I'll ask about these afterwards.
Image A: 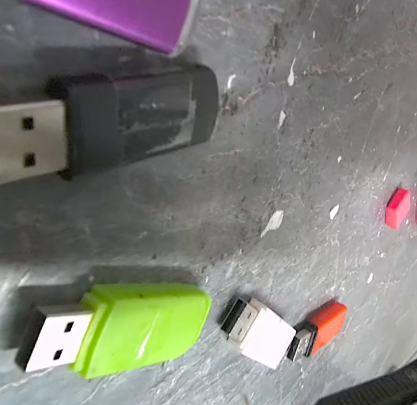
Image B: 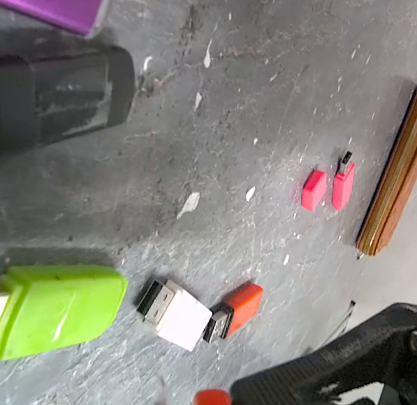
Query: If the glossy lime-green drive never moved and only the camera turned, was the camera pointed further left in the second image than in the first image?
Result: No.
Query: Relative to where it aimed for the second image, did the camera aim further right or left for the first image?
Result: Left.
